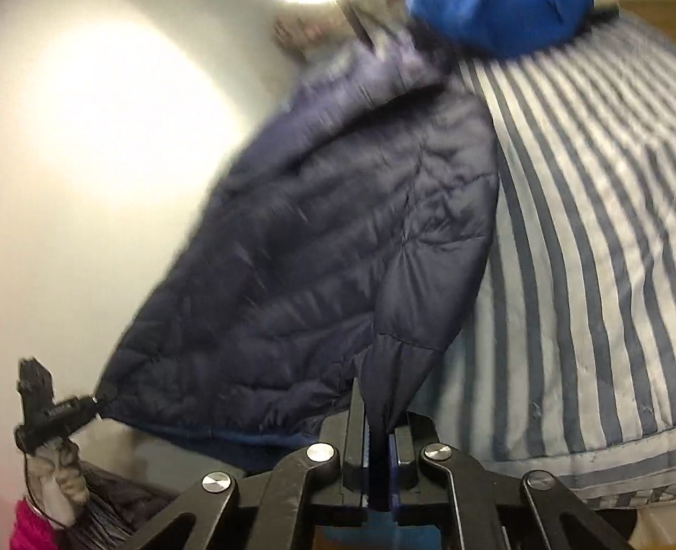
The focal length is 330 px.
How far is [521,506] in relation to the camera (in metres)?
0.05

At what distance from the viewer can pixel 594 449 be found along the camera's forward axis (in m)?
0.12

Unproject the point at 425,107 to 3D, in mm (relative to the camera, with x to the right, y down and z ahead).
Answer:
(98, -197, 342)

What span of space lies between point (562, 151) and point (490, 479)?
0.887 feet

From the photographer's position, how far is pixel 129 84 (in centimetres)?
60.6

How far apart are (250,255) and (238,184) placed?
0.24m

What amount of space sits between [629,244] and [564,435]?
132 mm

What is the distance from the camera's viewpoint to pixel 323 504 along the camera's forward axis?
6.5cm

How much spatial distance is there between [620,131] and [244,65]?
1.15 meters

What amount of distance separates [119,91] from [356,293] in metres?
0.79

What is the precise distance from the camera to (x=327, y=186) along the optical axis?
1.249 feet

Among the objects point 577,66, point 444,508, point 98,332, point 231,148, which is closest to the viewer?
point 444,508

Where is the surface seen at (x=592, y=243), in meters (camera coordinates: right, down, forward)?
(0.171, -0.024, 0.175)

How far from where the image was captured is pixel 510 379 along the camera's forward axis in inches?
6.72

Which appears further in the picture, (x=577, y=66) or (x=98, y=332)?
(x=98, y=332)

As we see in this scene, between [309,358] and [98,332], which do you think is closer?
[309,358]

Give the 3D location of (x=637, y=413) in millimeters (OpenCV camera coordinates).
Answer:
(158, 72, 110)

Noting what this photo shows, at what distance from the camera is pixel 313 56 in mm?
1156

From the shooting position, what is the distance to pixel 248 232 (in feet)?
1.44

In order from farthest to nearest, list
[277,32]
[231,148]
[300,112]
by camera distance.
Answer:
[277,32] → [231,148] → [300,112]

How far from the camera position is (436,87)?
13.27 inches

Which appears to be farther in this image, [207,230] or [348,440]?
[207,230]

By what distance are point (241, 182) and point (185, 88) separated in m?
0.47
